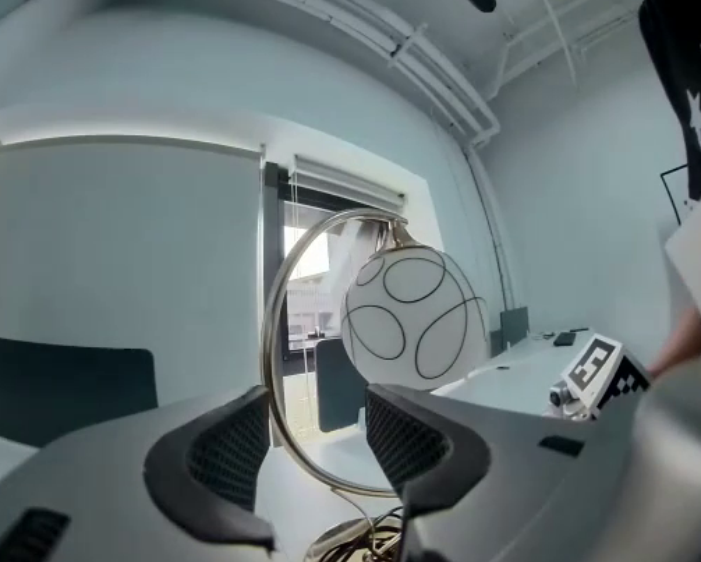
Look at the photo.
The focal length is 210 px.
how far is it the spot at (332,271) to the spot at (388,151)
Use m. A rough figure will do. 0.65 meters
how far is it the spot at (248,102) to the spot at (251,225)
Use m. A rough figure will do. 0.45 meters
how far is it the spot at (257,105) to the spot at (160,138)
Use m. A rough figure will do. 0.36 meters
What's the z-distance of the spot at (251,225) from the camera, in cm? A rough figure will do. 63 centimeters
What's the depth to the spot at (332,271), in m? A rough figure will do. 1.00 meters
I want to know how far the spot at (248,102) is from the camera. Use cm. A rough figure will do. 55 centimeters
